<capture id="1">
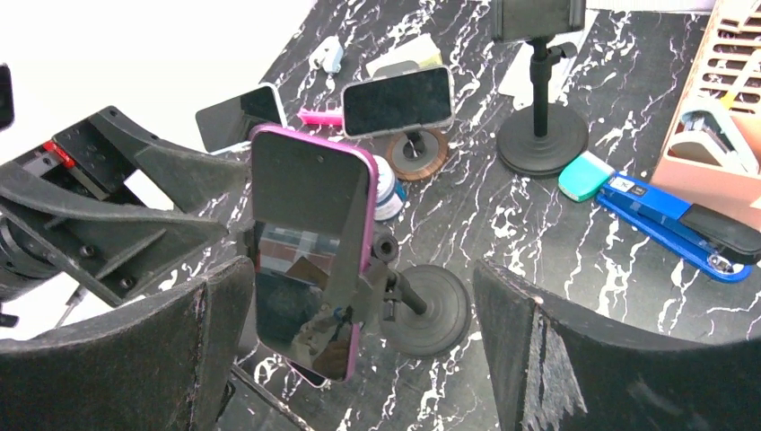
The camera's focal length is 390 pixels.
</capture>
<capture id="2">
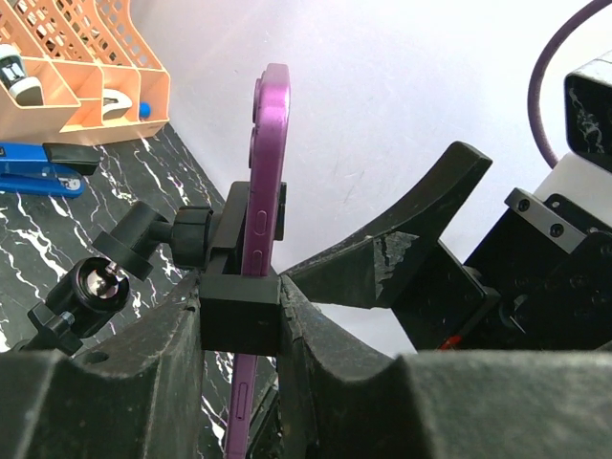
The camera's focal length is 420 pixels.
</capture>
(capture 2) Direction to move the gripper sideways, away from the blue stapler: right.
